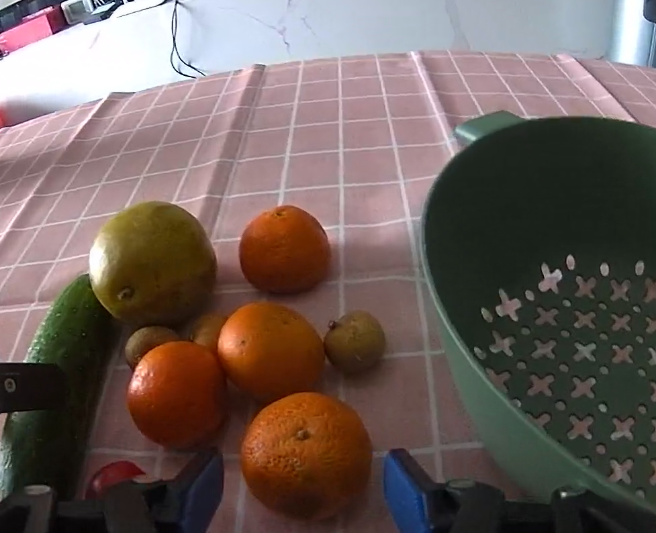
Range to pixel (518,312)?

~22.8 cm.

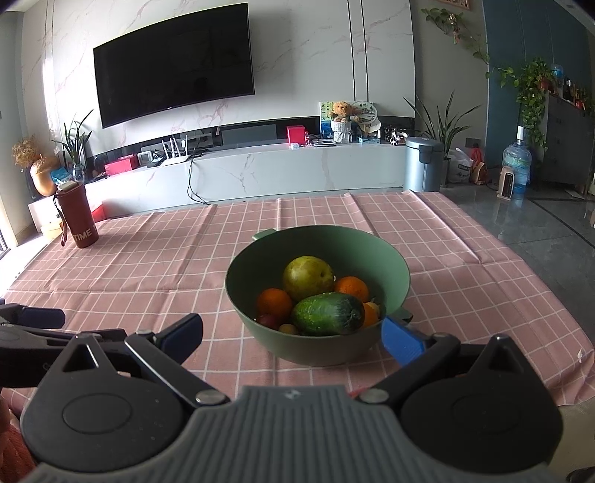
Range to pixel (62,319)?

~18.6 cm.

